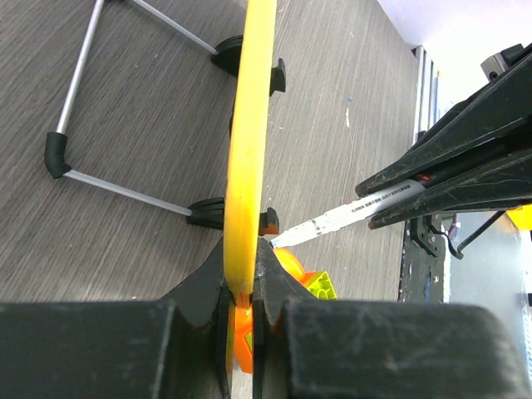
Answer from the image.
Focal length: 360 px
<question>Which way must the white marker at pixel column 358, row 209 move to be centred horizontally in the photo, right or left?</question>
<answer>Left</answer>
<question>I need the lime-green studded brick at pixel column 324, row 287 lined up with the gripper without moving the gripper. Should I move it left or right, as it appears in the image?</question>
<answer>Left</answer>
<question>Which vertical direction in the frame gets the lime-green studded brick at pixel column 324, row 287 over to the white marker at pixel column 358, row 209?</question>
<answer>Up</answer>
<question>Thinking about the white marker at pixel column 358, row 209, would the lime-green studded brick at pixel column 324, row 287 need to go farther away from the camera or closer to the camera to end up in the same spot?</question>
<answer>Closer</answer>
